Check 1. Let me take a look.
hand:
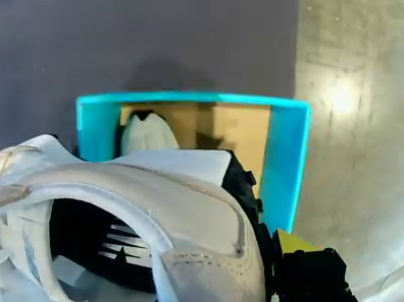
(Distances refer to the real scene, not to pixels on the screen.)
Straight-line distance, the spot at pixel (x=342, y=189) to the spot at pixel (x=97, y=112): 168.7 centimetres.
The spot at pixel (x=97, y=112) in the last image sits 27.4 centimetres from the camera.
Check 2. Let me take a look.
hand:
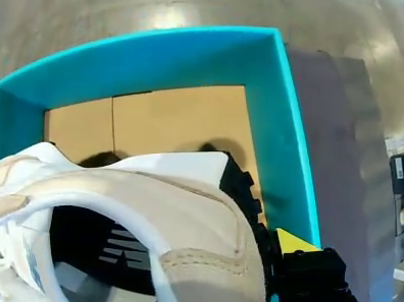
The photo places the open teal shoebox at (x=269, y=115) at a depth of 24.1 centimetres.
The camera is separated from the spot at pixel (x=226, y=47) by 21.9 centimetres.
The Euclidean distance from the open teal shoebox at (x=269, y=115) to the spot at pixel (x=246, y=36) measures 9.7 centimetres.
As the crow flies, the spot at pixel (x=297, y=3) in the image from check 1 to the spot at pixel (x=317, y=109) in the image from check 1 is 103.9 centimetres.
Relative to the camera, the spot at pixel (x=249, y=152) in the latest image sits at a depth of 31.6 centimetres.
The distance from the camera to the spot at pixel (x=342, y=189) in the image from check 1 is 138.4 centimetres.
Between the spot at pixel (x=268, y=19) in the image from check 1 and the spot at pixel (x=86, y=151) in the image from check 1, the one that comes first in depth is the spot at pixel (x=86, y=151) in the image from check 1.
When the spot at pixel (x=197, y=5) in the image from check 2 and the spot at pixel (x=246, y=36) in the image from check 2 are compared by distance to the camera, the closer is the spot at pixel (x=246, y=36) in the image from check 2.
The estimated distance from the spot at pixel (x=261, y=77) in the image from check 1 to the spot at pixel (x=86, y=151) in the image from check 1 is 31.4 centimetres.
